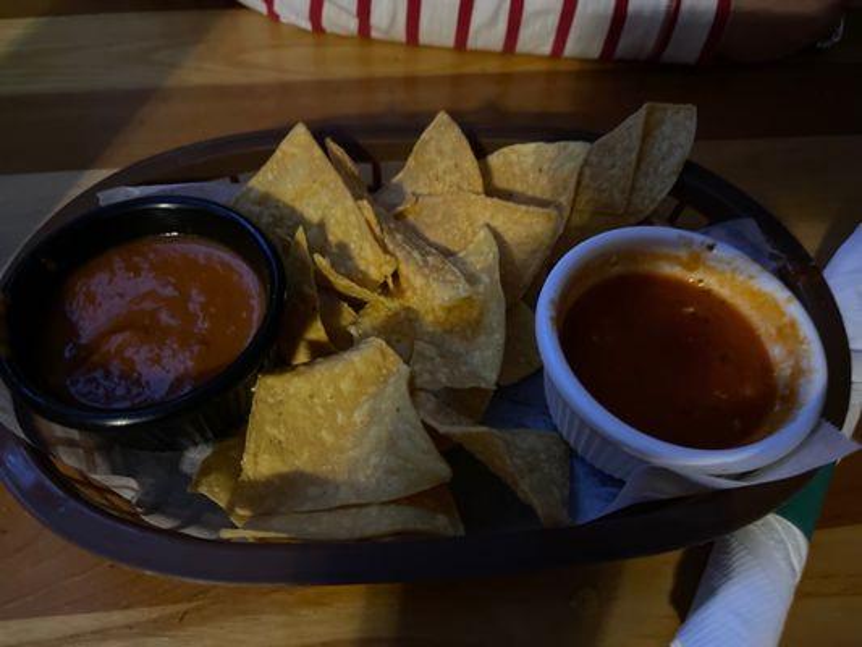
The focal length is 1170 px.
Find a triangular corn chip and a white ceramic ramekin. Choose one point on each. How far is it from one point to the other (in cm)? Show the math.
Triangular corn chip: at (335, 435), depth ≈ 32.7 cm
White ceramic ramekin: at (726, 282), depth ≈ 34.7 cm
Offset across the image ≈ 12.2 cm
Depth offset = 34.7 − 32.7 = 2.0 cm
Distance = √(offset across the image² + depth offset²) = √(12.2² + 2.0²) = 12.4 cm
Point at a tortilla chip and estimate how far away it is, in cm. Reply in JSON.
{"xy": [361, 520], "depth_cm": 31.4}
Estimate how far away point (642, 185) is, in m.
0.380
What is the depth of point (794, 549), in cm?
32.3
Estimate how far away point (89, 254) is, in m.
0.353
